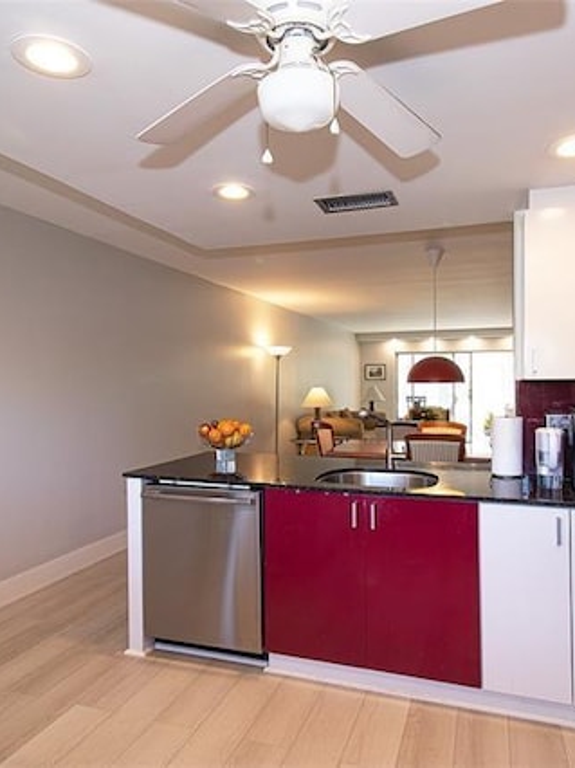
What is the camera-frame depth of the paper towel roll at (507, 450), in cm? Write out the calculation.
Edges: (507, 415), (507, 478)
Real size across the view ≈ 28.8 cm
Size in the image = 478 - 415 = 63 px
Focal length ≈ 550 px
Depth = focal length * real size / size in the image = 550 * 28.8 / 63 = 251.4 cm
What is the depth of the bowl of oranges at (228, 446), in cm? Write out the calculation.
Edges: (224, 418), (224, 475)
Real size across the view ≈ 29.5 cm
Size in the image = 475 - 418 = 57 px
Depth = focal length * real size / size in the image = 550 * 29.5 / 57 = 284.6 cm
